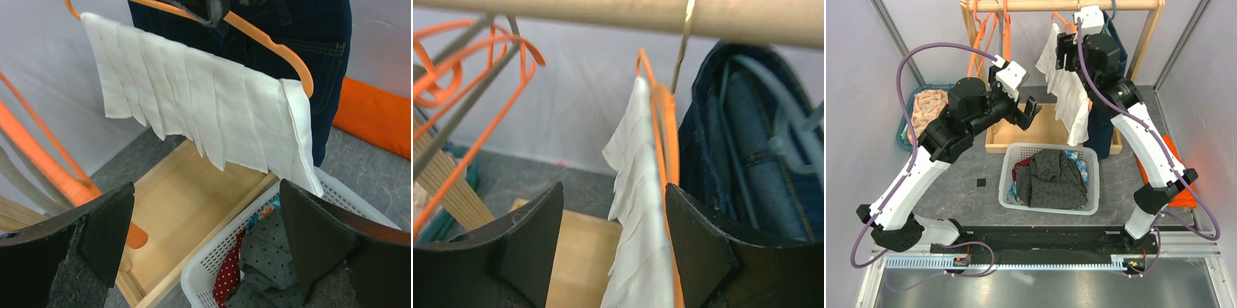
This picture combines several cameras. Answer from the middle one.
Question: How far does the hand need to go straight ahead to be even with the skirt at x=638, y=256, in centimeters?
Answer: Still 1.0 centimeters.

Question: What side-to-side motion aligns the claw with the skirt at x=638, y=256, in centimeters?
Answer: Just about 2.4 centimeters right.

